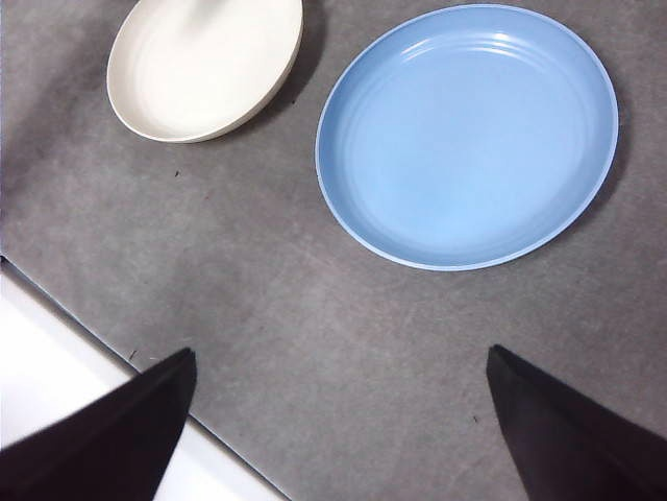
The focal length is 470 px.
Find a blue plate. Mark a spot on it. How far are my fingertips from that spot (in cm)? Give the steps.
Where the fingertips would meet: at (345, 362), depth ≈ 12.3 cm
Blue plate: at (469, 129), depth ≈ 33.9 cm
Forward = object depth − fingertip depth = 33.9 − 12.3 = 21.6 cm
Right of the fingertips ≈ 9.1 cm
Down from the fingertips ≈ -11.5 cm
Distance = √(forward² + right² + down²) = √(21.6² + 9.1² + (-11.5)²) = 26.1 cm
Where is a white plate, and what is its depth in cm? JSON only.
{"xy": [198, 65], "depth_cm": 43.8}
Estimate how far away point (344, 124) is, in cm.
36.5
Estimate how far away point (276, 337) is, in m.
0.34
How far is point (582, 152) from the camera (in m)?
0.31
